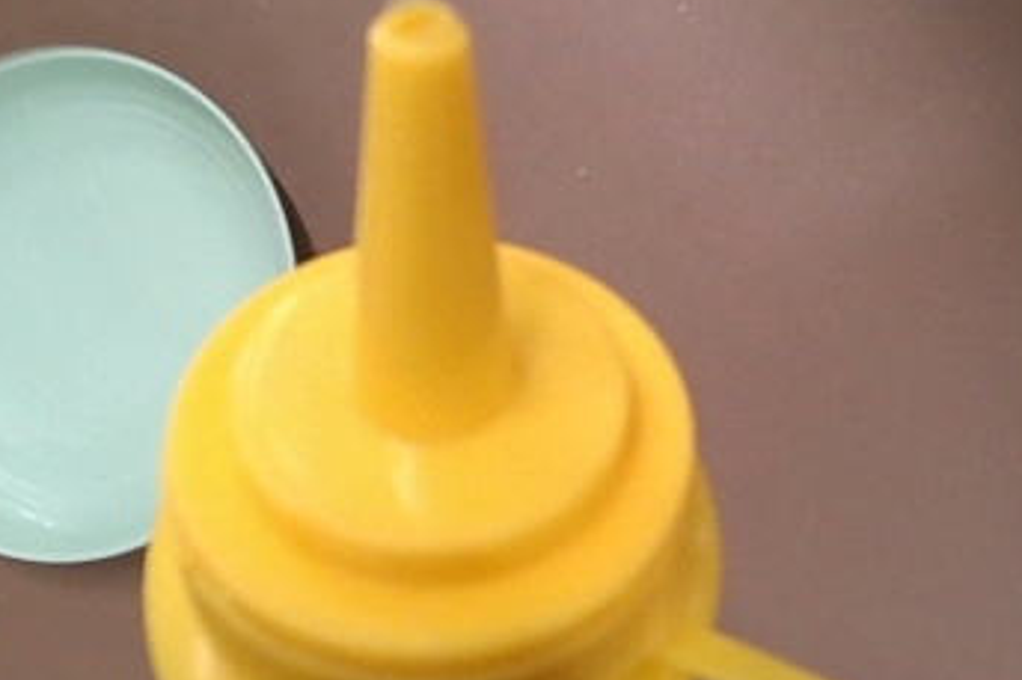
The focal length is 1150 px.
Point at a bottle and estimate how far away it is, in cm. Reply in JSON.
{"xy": [432, 559], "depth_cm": 7.6}
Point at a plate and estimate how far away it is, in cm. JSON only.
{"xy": [54, 230], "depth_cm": 46.7}
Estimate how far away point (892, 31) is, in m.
0.418
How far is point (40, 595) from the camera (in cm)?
46.5
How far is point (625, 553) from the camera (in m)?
0.081
